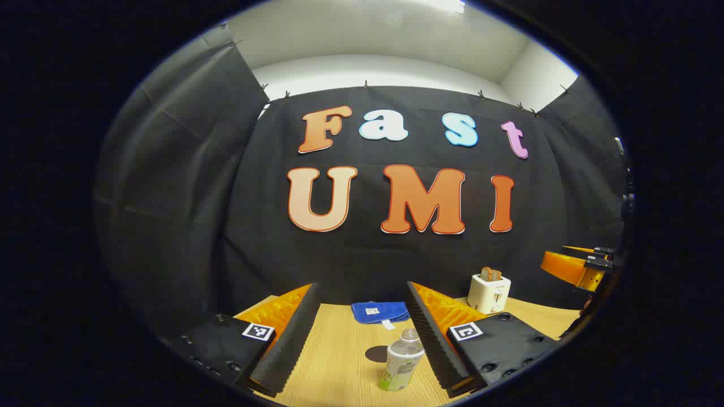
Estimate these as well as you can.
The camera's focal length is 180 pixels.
Given the toaster at (x=490, y=293) and the cloth at (x=380, y=311), return the one closer to the camera.
toaster
What distance separates the surface at (x=509, y=239) from the camera (inches)? Round it. Just the number.
23
is the surface at (x=289, y=329) further away than 2 in from cam
Return a boolean.
True
Determine whether the surface at (x=281, y=124) or the surface at (x=228, y=283) is closer to the camera.
surface at (x=228, y=283)
What depth does the camera see the surface at (x=222, y=157) at (inches)? Round it. Just the number.
23
At what distance from the camera does the surface at (x=227, y=199) appear (inches)? Round it. Just the number.
25
Looking at this photo, what's the depth of the surface at (x=233, y=180) (inches)? Round it. Just the number.
27
Length of the straight line joining the cloth at (x=380, y=311) and the toaster at (x=490, y=293) (inches)? Round it. Just the number.
16
